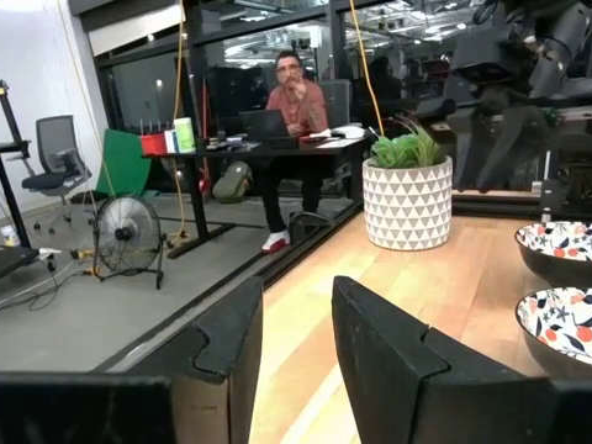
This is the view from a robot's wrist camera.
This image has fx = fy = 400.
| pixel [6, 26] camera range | 11.5 feet. |
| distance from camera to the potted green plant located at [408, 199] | 1.9 feet. |
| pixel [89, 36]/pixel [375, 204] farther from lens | Pixel [89, 36]. |
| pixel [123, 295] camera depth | 7.8 feet. |
